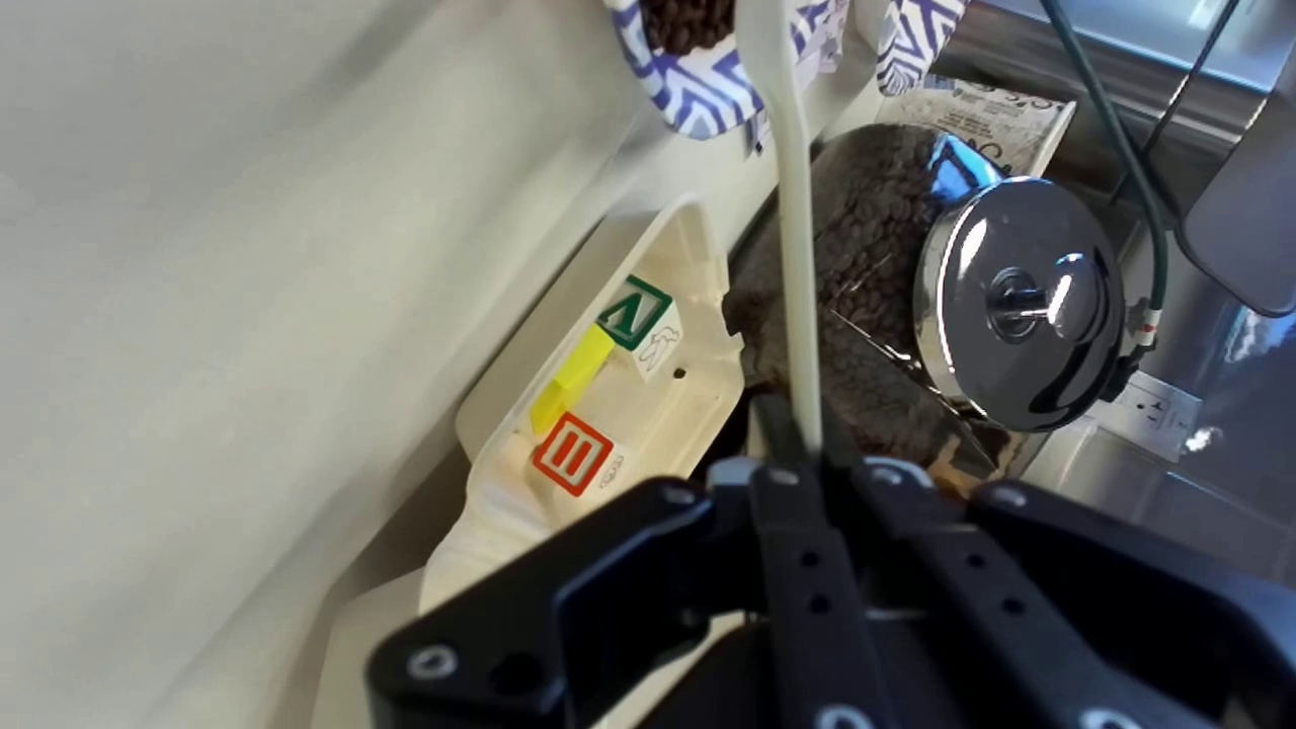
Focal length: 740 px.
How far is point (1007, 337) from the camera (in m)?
0.384
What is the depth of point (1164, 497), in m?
0.629
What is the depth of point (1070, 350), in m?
0.390
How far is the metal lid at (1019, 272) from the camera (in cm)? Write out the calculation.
True size ≈ 12.5 cm
Endpoints: (1019, 178), (1019, 429)
Size in pixels = 429 − 178 = 251 px
Depth = focal length × true size / size in pixels = 740 × 12.5 / 251 = 36.9 cm
